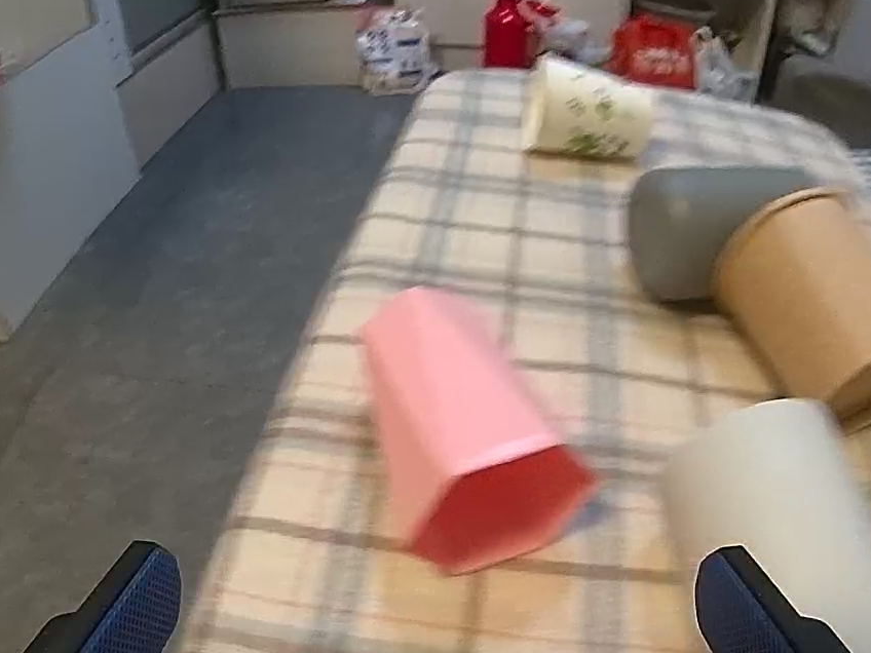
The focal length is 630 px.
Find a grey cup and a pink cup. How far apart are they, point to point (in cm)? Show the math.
Grey cup: pixel (684, 212), depth ≈ 27.8 cm
Pink cup: pixel (485, 481), depth ≈ 18.3 cm
Offset in the image plane ≈ 14.9 cm
Depth offset = 27.8 − 18.3 = 9.5 cm
Straight-line distance = √(offset in the image plane² + depth offset²) = √(14.9² + 9.5²) = 17.7 cm
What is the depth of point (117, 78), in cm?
130.8
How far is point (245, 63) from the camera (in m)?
1.790
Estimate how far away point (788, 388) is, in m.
0.255
